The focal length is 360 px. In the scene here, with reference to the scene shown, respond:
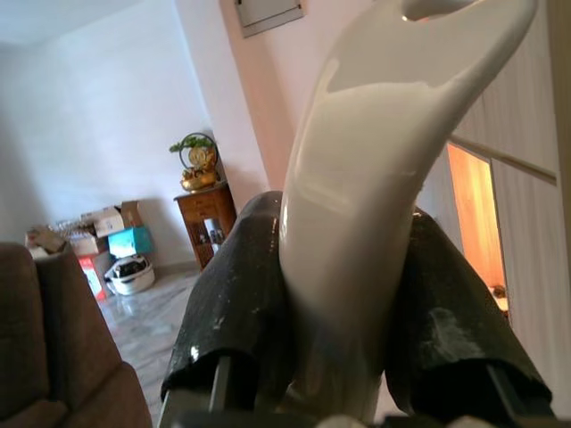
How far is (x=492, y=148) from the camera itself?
0.991 meters

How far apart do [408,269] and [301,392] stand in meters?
0.031

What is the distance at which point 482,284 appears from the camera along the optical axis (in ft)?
0.201

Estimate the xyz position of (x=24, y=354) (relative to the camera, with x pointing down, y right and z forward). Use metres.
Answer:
(0.340, -0.614, 0.846)

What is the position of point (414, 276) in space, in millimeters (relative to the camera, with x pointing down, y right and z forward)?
(11, 21, 61)

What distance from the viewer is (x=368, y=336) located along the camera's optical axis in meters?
0.061

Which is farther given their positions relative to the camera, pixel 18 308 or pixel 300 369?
pixel 18 308

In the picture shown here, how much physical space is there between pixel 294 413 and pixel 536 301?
39.92 inches

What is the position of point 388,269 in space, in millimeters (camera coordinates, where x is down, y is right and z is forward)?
(10, 16, 57)

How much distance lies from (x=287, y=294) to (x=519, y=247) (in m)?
1.042

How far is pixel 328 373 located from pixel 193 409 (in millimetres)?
25

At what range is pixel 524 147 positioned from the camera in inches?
31.53

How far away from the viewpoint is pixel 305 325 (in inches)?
2.42

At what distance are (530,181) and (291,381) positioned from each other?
2.990 ft

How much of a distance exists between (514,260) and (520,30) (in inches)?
42.87

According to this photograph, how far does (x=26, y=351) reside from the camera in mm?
850

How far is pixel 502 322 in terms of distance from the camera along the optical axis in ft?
0.197

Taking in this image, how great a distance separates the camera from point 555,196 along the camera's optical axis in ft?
2.296

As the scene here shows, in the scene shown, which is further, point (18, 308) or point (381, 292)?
point (18, 308)

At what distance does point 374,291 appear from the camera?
58 mm
